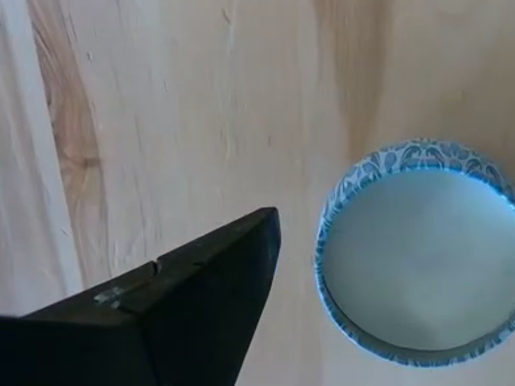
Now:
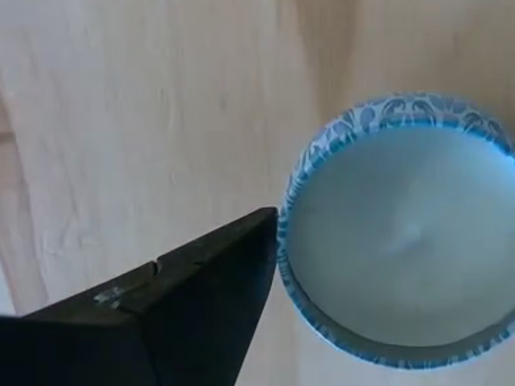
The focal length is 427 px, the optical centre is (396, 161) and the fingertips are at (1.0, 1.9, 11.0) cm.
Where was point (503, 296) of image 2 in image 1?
[497, 310]
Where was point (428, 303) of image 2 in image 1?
[435, 309]
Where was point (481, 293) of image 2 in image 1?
[477, 303]
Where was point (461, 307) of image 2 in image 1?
[461, 314]
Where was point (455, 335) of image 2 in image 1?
[457, 341]
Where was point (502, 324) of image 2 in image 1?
[495, 333]
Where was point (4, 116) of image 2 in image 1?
[94, 145]
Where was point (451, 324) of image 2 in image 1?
[453, 332]
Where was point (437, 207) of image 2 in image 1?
[443, 233]
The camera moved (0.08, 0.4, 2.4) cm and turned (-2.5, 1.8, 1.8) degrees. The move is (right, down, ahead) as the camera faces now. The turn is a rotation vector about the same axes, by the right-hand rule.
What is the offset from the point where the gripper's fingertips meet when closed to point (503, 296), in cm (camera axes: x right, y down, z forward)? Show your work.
Match in image 1: (497, 310)
Lens distortion: small
With the camera's turn undone = (497, 310) rotated by (2.5, -1.8, -1.8) degrees = (486, 285)
Shift in x = 486 − 503 = -17 px
Pixels from centre = 486 − 396 = 90 px
Depth = (focal length × move right − pixels from centre × move ahead) ÷ shift = (427 × 0.08 − 90 × 2.4) ÷ (-17) = (34.16 − 216) ÷ (-17) = -181.84 ÷ (-17) = 10.7 cm
Right of the camera = (x − centre x) × depth ÷ focal length = (503 − 396) × 10.7 ÷ 427 = 2.7 cm
Down from the camera = (y − centre y) × depth ÷ focal length = (296 − 161) × 10.7 ÷ 427 = 3.4 cm
Offset = (right, down, depth) − fingertips = (2.7, 3.4, 10.7) − (1.0, 1.9, 11.0) = (1.7, 1.5, -0.3) cm
Would the fingertips close on that exact spot? maybe
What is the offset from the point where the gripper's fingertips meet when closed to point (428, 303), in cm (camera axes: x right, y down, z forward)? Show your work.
Match in image 1: (435, 309)
Lens distortion: small, but the parallax is too slight for a reliable depth
Depth ≈ 9.8 cm
Right of the camera = (x − centre x) × depth ÷ focal length = (428 − 396) × 9.8 ÷ 427 = 0.7 cm
Down from the camera = (y − centre y) × depth ÷ focal length = (303 − 161) × 9.8 ÷ 427 = 3.3 cm
Offset = (right, down, depth) − fingertips = (0.7, 3.3, 9.8) − (1.0, 1.9, 11.0) = (-0.3, 1.4, -1.2) cm
Would the fingertips close on that exact spot? yes
